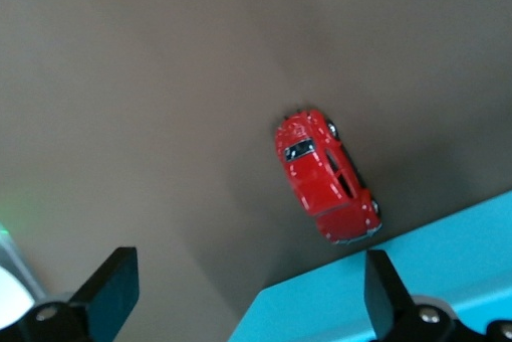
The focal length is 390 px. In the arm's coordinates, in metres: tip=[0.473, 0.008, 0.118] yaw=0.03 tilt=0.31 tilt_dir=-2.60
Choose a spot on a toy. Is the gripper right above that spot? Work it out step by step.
Toy: at (325, 189)
Where the gripper would land: (303, 168)
Error right in the image ≈ 0.015 m
Error up in the image ≈ -0.012 m
Image right, in the arm's axes = (cos(yaw), sin(yaw)) = (cos(0.03), sin(0.03)) = (1.000, 0.030)
Image up, in the arm's axes = (-sin(yaw), cos(yaw)) = (-0.030, 1.000)
Move = error right · image right + error up · image up = 0.015 · (1.000, 0.030) + (-0.012) · (-0.030, 1.000) = (0.015, -0.012) m
New position = tip + move = (0.473, 0.008) + (0.015, -0.012) = (0.488, -0.004) m
Length of the move = √(0.015² + (-0.012)²) = 0.019 m
Lined up (within 0.02 m)? 0.019 < 0.02, so yes
